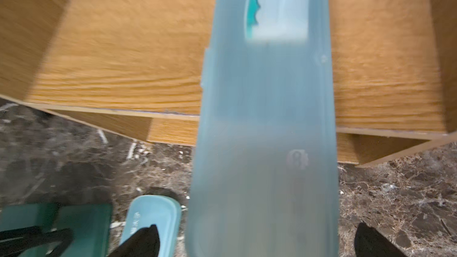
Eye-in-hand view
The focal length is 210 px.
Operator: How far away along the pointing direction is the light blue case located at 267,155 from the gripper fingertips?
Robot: 2.5 cm
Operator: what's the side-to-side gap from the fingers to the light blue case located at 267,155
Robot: 0.7 cm right
